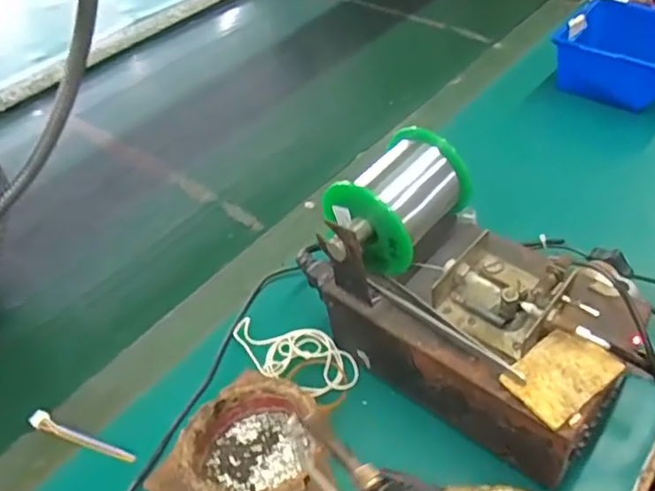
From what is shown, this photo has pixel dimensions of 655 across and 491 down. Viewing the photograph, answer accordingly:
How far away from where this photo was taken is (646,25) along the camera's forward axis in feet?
2.12

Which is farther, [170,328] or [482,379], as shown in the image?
[170,328]

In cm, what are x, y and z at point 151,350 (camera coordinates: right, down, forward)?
(-13.0, 7.9, 47.0)

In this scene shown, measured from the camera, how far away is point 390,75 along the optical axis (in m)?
0.74

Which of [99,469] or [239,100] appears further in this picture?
[239,100]

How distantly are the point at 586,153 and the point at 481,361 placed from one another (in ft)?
1.42

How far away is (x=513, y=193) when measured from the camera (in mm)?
718

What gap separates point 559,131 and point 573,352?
421mm

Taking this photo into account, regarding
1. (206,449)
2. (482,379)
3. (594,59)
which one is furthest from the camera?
(594,59)

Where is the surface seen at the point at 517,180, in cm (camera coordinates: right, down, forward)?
(23.2, -7.9, 70.7)

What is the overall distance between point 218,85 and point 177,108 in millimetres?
63

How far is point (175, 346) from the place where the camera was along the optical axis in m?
0.47

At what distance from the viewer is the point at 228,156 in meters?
0.67

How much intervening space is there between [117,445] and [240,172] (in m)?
0.31

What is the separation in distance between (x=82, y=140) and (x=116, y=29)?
0.839 ft

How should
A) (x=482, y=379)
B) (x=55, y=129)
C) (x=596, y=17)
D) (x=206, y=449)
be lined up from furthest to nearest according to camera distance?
(x=596, y=17) > (x=55, y=129) > (x=206, y=449) > (x=482, y=379)

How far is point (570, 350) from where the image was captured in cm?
33.3

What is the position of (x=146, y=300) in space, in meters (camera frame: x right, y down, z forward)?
(-0.150, 0.046, 0.528)

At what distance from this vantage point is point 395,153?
0.41 meters

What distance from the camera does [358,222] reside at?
0.38m

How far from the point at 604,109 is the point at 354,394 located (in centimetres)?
45.2

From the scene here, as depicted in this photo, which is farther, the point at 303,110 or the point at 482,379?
the point at 303,110

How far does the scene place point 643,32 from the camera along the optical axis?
64.8 centimetres
